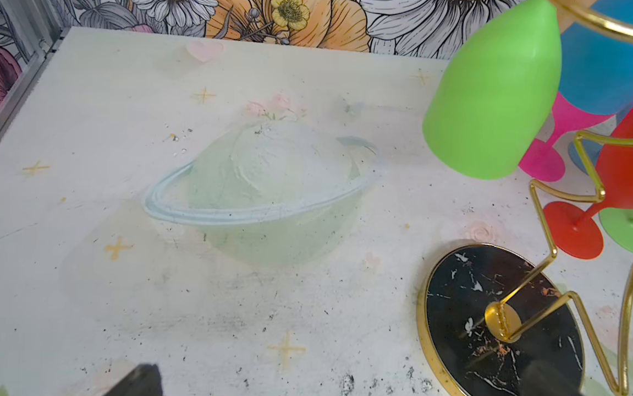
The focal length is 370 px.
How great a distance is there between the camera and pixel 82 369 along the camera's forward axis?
0.317 meters

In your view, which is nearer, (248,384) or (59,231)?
(248,384)

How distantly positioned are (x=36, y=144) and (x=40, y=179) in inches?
1.93

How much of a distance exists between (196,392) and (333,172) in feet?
0.818

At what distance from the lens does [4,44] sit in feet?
1.690

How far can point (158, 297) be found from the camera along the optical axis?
0.352m

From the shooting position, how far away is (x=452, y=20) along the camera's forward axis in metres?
0.574

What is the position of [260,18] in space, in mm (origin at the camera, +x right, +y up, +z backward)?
(-86, 262, -571)

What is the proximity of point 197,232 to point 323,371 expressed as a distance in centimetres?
17.7

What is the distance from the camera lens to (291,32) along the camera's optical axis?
1.932ft

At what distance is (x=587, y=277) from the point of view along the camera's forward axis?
40.0cm

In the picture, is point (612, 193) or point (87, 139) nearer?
point (612, 193)

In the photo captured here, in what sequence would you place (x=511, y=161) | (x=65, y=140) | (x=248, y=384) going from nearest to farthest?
(x=511, y=161) < (x=248, y=384) < (x=65, y=140)

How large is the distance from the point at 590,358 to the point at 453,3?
0.479 m

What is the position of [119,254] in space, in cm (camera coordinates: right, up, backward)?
(-18.6, -4.8, -37.1)

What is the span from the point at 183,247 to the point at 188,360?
0.100 metres

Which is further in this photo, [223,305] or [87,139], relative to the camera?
[87,139]

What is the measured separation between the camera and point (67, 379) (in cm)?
31.2

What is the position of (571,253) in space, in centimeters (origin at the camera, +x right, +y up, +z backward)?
(29.6, -5.9, -41.3)

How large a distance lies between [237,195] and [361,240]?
0.468 ft

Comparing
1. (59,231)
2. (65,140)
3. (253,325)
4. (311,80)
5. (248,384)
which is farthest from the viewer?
(311,80)

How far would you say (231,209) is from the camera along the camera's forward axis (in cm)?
40.9

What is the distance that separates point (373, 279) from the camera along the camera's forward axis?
37.8 cm
